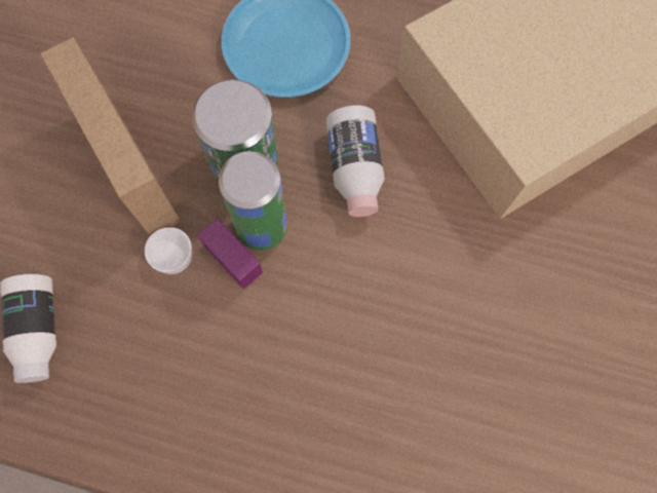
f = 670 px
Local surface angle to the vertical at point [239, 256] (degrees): 90
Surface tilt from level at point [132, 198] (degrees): 90
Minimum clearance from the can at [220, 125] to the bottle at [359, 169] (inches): 2
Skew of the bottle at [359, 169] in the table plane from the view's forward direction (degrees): 8
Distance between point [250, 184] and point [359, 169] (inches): 5
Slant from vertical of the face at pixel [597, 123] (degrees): 90
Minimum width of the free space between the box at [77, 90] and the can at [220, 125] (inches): 2
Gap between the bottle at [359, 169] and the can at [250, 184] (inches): 2
